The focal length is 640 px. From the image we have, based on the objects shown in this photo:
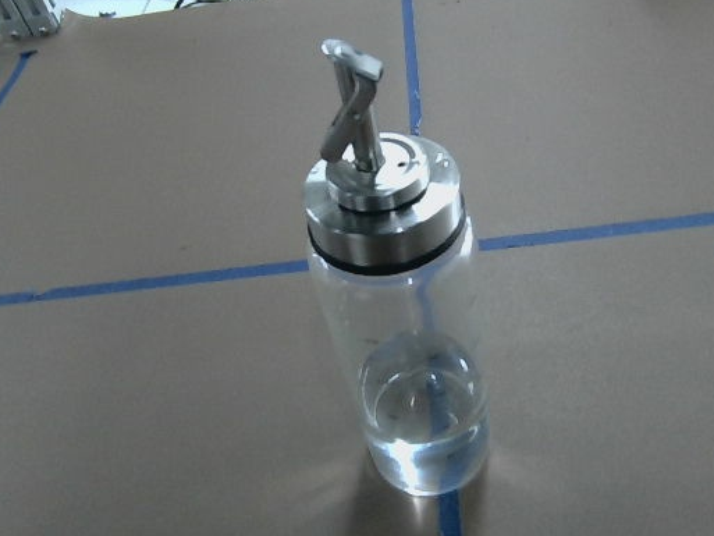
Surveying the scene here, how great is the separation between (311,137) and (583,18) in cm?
27.1

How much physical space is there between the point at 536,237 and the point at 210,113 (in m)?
0.307

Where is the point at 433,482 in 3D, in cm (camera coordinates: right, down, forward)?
(3.5, 9.7, 29.0)

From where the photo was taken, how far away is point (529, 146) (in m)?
0.460

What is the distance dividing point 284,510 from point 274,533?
1.2cm

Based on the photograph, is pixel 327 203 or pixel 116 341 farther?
pixel 116 341

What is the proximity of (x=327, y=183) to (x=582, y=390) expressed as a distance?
0.651ft

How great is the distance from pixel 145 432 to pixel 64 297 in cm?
13.3

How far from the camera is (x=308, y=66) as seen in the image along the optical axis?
23.08 inches

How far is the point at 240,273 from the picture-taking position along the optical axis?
422mm

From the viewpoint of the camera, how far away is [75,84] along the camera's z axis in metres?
0.630

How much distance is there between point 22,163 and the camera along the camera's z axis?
1.813 ft

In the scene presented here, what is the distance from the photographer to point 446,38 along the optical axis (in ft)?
1.904

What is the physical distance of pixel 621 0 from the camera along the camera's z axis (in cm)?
57.6

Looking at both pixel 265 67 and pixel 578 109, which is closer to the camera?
pixel 578 109

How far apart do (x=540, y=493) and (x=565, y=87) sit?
333mm

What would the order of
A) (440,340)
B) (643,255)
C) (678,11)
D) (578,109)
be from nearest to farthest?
(440,340)
(643,255)
(578,109)
(678,11)

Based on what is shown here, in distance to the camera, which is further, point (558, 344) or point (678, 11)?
point (678, 11)

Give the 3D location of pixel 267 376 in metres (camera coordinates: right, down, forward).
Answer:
(-0.050, 0.061, 0.363)

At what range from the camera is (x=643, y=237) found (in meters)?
0.386

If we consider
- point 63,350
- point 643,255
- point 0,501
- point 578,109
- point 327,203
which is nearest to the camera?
point 327,203

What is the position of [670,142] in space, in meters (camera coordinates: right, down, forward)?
(0.217, -0.087, 0.438)

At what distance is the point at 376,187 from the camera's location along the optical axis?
0.190 meters
